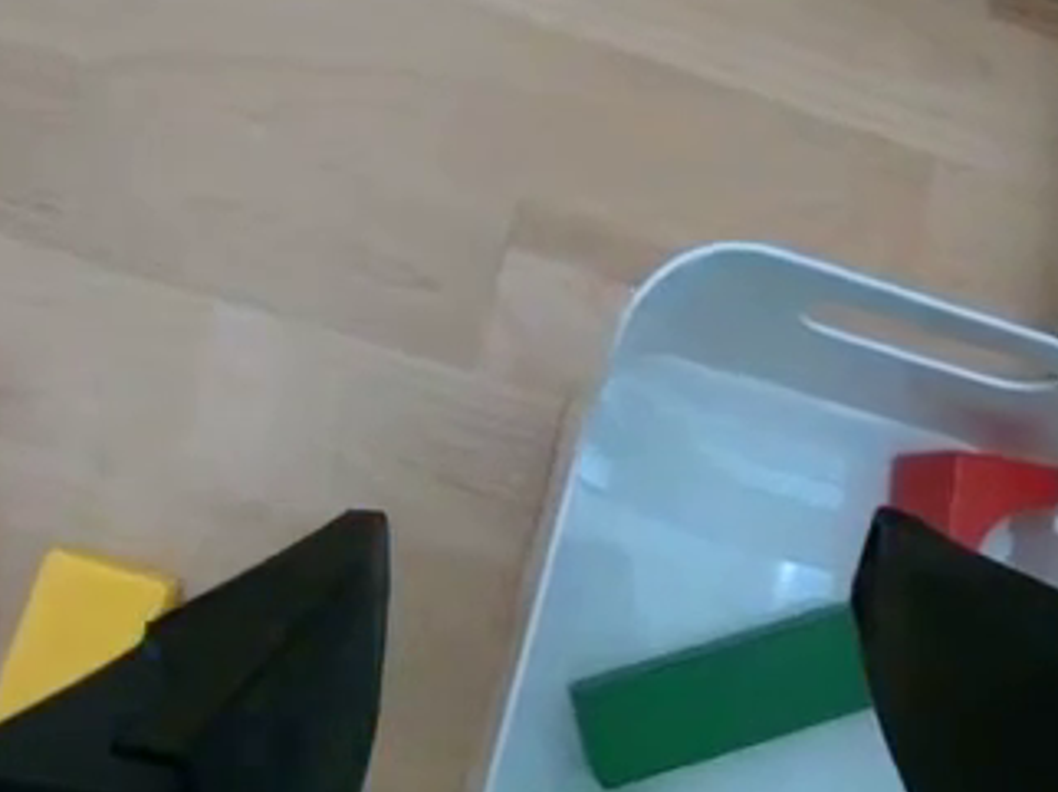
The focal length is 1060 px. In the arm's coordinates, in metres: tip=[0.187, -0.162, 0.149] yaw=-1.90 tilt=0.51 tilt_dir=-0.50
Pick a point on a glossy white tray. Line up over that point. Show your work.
Glossy white tray: at (760, 491)
Where the gripper would land: (516, 524)
Offset right in the picture ≈ 0.063 m
Offset up in the picture ≈ 0.009 m
Picture right, in the arm's axes = (cos(yaw), sin(yaw)) = (cos(-1.90), sin(-1.90)) = (-0.323, -0.946)
Picture up, in the arm's axes = (-sin(yaw), cos(yaw)) = (0.946, -0.323)
Move = offset right × picture right + offset up × picture up = 0.063 × (-0.323, -0.946) + 0.009 × (0.946, -0.323) = (-0.012, -0.063) m
Target = tip + move = (0.187, -0.162) + (-0.012, -0.063) = (0.175, -0.225) m
Length of the move = √((-0.012)² + (-0.063)²) = 0.064 m
Lined up before moving (within 0.02 m)? 0.064 ≥ 0.02, so no
